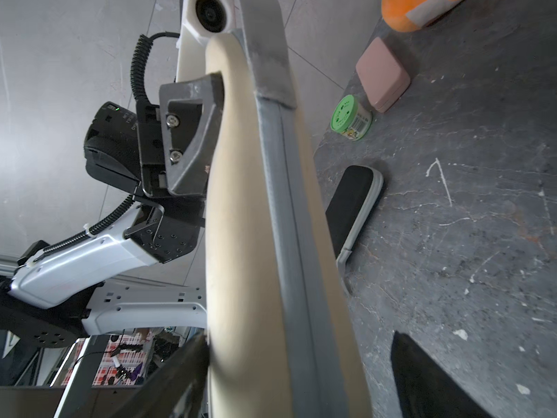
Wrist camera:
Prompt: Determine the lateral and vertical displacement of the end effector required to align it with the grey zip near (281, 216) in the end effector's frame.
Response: left 0.8 cm / up 5.0 cm

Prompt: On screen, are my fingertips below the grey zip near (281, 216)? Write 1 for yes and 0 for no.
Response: 1

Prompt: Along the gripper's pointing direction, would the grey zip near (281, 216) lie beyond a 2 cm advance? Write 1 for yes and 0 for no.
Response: 0

